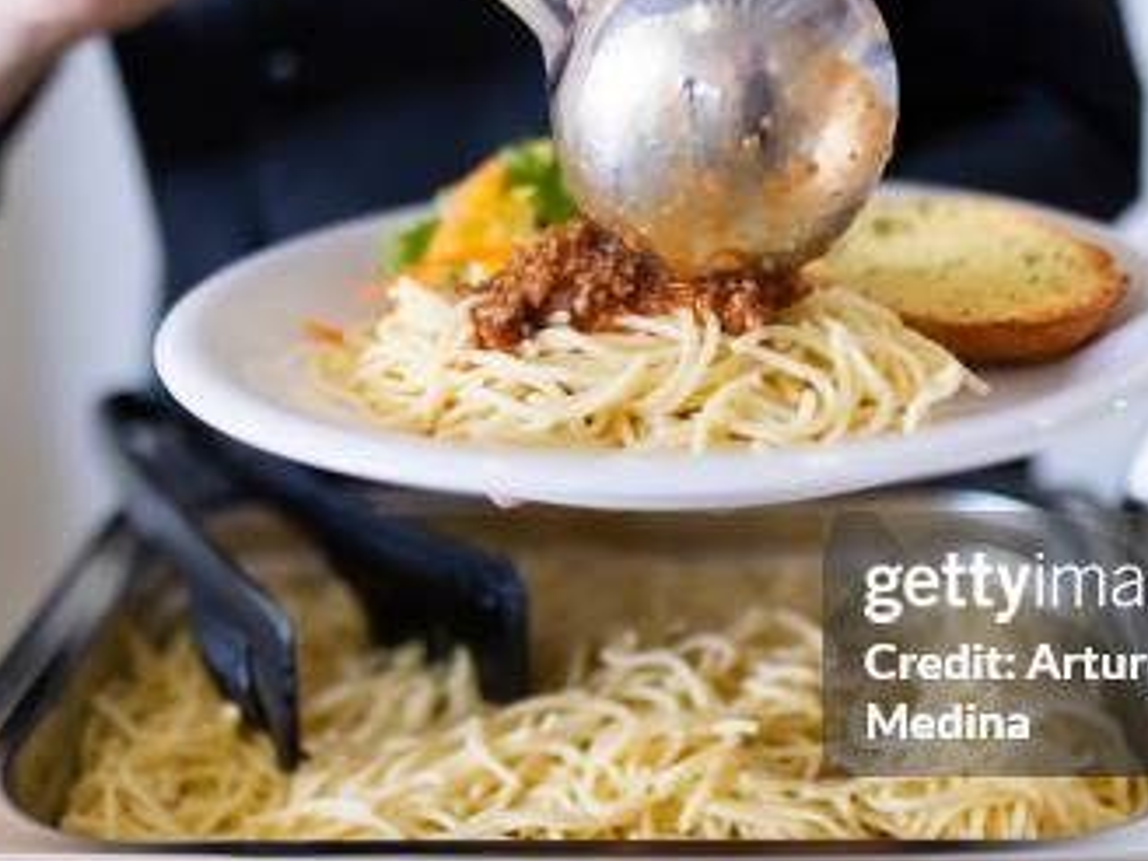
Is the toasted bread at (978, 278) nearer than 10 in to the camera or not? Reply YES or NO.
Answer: NO.
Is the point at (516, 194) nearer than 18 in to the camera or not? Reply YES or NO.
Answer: NO.
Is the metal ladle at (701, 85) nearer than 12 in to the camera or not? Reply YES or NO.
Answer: NO.
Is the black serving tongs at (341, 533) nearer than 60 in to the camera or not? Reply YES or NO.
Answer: YES.
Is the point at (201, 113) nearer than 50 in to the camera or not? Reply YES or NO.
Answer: YES.
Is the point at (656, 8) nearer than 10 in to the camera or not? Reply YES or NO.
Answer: NO.
